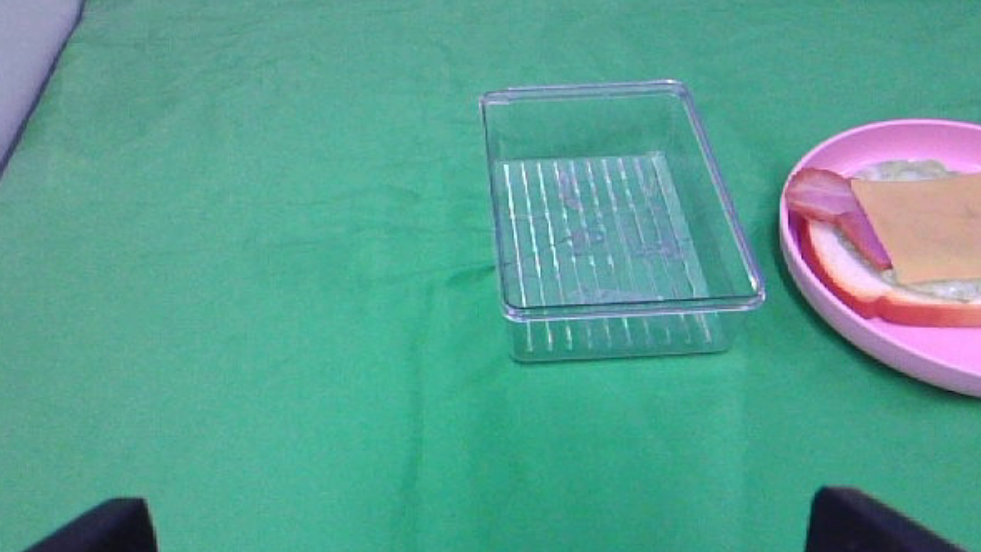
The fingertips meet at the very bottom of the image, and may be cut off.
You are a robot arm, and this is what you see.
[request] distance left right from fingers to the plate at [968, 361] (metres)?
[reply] 0.264 m to the right
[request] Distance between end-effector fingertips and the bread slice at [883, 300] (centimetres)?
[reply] 39.8 cm
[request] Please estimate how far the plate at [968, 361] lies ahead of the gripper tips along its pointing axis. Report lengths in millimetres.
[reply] 300 mm
